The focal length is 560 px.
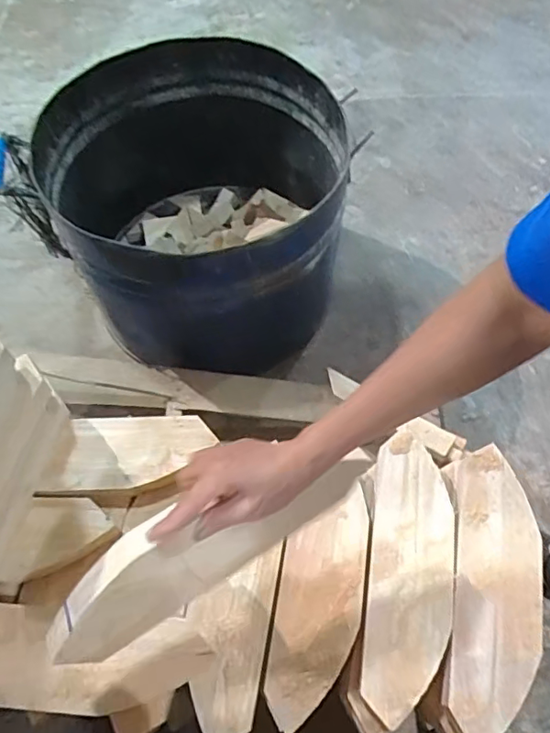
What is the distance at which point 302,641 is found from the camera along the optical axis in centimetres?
60.8

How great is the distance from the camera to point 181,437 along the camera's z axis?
2.282 feet

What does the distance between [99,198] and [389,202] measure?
72.7 cm

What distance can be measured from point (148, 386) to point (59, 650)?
624 mm

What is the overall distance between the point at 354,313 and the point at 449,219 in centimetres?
39.8

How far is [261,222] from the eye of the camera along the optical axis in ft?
4.178

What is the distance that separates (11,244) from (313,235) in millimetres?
808

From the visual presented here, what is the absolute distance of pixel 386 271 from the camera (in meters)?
1.357

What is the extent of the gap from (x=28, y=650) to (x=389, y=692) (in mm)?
378

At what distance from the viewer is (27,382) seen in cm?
63.9

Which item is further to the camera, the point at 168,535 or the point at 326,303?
the point at 326,303

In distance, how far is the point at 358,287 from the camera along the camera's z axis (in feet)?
4.336

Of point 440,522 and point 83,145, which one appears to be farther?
point 83,145

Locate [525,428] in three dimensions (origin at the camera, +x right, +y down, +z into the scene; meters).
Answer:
(0.504, 0.124, 1.121)

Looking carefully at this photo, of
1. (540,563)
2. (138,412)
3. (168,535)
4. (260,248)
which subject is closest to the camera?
(168,535)

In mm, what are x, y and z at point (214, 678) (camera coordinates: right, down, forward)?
(-64, 329, 593)

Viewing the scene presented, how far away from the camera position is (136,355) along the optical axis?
3.730 ft

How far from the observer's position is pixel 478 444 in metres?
1.130

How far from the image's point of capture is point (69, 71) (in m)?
1.763

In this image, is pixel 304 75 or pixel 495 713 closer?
pixel 495 713

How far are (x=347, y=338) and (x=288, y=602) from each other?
74.5 cm

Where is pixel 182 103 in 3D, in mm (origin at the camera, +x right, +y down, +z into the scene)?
(-201, -574, 1213)

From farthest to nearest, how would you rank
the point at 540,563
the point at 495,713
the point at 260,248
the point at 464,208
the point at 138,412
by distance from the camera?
the point at 464,208
the point at 138,412
the point at 260,248
the point at 540,563
the point at 495,713
